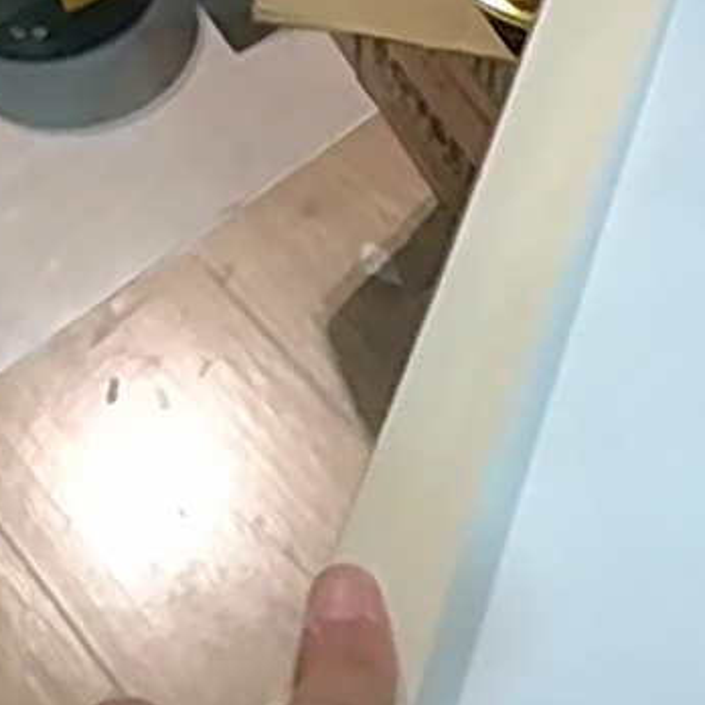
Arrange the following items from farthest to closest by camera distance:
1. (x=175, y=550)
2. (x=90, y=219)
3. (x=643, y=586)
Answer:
1. (x=90, y=219)
2. (x=175, y=550)
3. (x=643, y=586)

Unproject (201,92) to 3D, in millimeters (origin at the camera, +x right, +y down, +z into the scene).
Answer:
(-106, -183, 1005)

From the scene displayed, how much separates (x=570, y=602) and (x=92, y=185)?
2.466 feet

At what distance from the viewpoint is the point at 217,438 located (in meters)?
0.89

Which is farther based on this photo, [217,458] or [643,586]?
[217,458]

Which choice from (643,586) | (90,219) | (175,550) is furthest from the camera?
(90,219)

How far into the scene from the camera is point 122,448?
34.60 inches

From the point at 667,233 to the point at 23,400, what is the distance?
655mm

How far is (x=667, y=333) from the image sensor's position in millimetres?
296

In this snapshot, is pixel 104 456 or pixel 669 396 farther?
pixel 104 456

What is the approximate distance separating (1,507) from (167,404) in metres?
0.12

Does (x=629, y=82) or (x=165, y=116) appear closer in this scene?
(x=629, y=82)

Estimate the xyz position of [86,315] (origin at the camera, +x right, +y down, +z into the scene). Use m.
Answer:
(-0.172, -0.024, 0.928)

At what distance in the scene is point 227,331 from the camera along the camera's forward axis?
92.4cm

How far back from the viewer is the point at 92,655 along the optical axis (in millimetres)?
823

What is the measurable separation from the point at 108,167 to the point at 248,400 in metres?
0.21

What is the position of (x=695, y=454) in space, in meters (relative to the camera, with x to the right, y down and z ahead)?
(0.067, 0.020, 0.291)

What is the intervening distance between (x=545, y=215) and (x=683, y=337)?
0.04 m

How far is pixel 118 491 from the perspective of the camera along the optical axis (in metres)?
0.87

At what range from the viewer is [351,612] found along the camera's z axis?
266mm

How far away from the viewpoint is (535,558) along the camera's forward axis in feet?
0.93

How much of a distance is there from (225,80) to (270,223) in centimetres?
12.2

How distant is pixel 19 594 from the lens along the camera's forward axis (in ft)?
2.75
